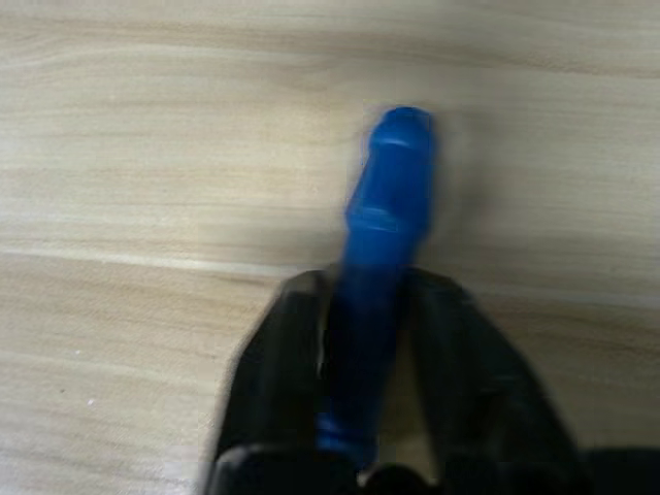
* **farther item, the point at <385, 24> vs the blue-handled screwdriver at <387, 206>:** the point at <385, 24>
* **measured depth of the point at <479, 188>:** 10.8 centimetres
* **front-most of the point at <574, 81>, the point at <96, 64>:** the point at <574, 81>
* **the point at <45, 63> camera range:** 13.4 centimetres
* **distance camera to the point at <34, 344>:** 12.1 centimetres
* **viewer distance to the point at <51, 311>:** 12.2 centimetres
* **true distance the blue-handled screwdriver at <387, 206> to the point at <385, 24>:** 6.2 centimetres
